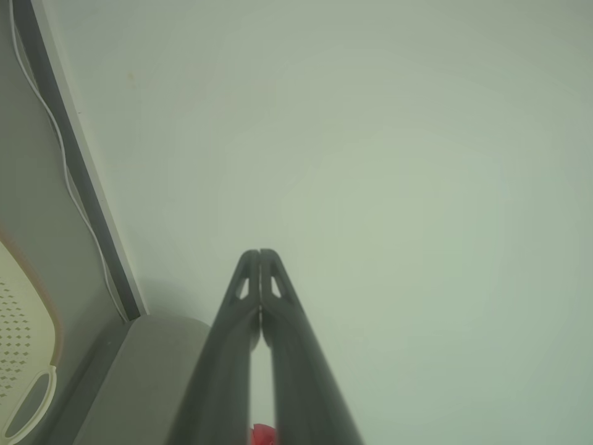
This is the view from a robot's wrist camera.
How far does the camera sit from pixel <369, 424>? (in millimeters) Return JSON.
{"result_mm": 1146}
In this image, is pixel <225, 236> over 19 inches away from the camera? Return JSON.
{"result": true}
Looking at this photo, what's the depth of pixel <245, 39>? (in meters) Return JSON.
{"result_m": 0.551}
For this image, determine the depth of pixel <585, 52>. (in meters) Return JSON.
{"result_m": 0.586}
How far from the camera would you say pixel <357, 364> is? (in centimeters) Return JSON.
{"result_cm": 100.1}
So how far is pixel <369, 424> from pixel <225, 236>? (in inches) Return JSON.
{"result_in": 36.0}
